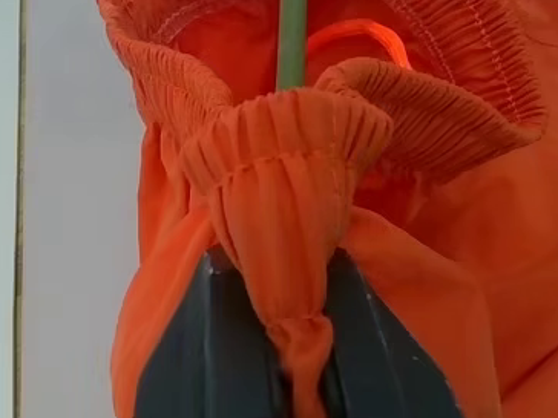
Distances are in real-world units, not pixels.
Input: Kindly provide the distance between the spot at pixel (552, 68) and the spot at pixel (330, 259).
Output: Looks like 9.8 in.
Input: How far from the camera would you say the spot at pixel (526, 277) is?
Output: I'd estimate 9.0 in.
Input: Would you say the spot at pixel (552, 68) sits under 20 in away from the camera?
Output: Yes
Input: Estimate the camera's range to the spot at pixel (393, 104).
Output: Roughly 4.3 in from the viewpoint.
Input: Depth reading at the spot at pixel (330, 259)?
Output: 3.0 in.
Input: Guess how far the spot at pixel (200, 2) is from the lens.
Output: Looks like 5.7 in.
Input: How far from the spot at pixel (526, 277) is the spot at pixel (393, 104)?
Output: Best guess: 5.7 in.
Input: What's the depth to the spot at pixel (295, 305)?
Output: 2.8 in from the camera.
